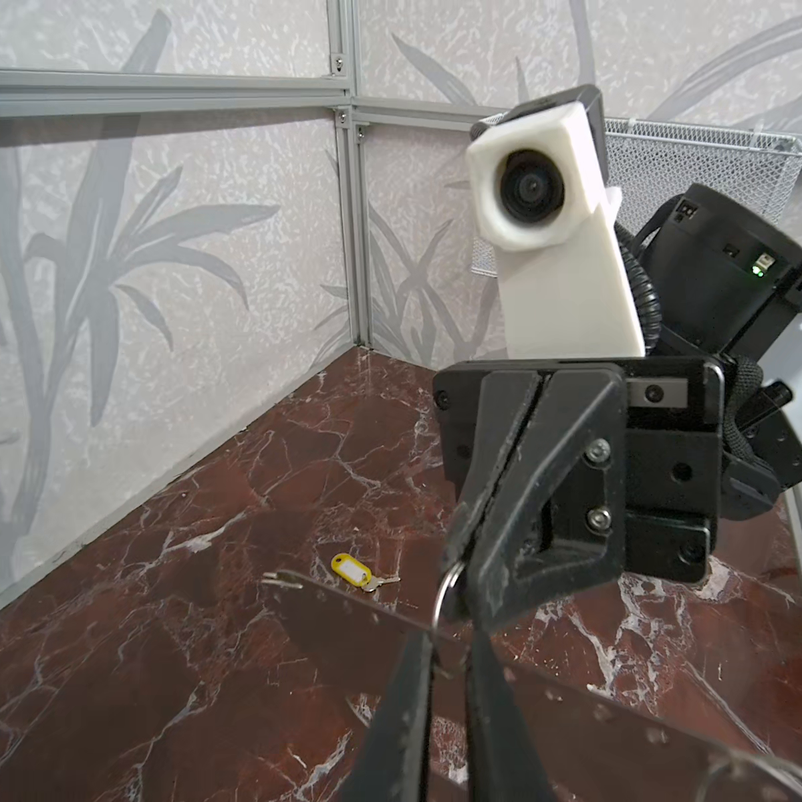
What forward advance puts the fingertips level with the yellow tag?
284 millimetres
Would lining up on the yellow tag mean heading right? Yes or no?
no
